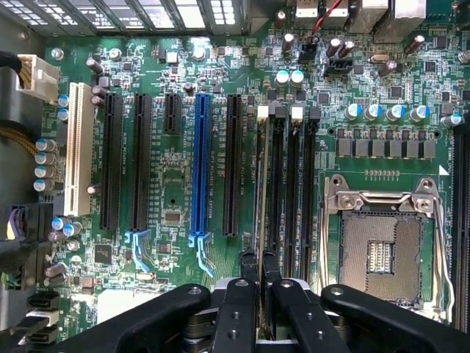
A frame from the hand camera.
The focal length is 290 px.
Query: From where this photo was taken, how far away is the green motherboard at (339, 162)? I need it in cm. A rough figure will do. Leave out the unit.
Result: 19
